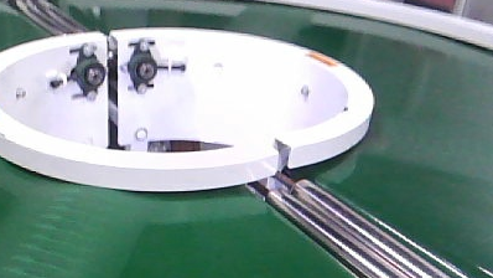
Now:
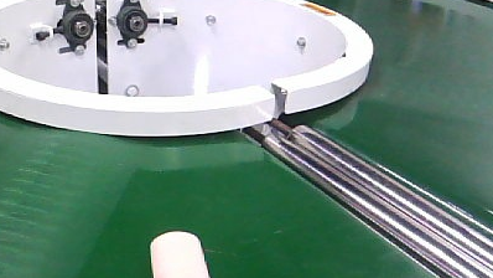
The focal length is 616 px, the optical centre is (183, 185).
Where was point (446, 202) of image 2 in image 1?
[442, 261]
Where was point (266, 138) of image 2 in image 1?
[270, 192]
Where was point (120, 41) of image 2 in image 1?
[131, 87]
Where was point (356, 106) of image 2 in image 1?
[356, 159]
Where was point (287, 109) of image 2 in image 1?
[291, 164]
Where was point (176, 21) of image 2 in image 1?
[184, 68]
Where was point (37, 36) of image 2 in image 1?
[52, 84]
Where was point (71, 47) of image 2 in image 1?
[83, 93]
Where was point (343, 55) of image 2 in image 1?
[345, 108]
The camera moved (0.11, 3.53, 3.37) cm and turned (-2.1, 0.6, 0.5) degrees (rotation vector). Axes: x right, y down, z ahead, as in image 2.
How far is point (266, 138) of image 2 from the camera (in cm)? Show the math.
In image 1: (270, 192)
Lens distortion: small
With the camera's turn undone = (270, 192) rotated by (2.1, -0.6, -0.5) degrees = (263, 169)
Parallax in y = 169 - 138 = 31 px
Pixels from centre = 169 - 185 = -16 px
Depth = (focal length * move down - pixels from centre * move ahead) / parallax = (616 * 3.53 - (-16) * 3.37) / 31 = (2174.48 - (-53.92)) / 31 = 2228.4 / 31 = 71.9 cm
